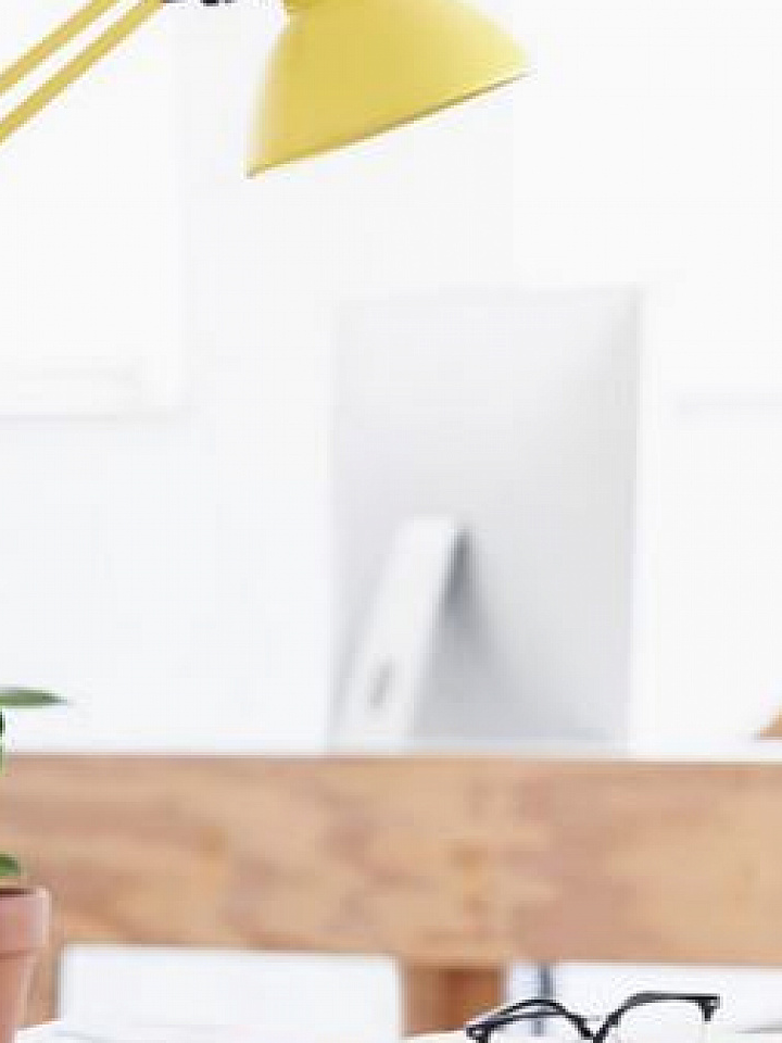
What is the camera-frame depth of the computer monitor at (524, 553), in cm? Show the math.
Edge pixels: (487, 290), (487, 749)
True span across the view ≈ 34.8 cm
Apparent span = 749 - 290 = 459 px
Focal length ≈ 4950 px
Depth = focal length × true span / apparent span = 4950 × 34.8 / 459 = 375.3 cm
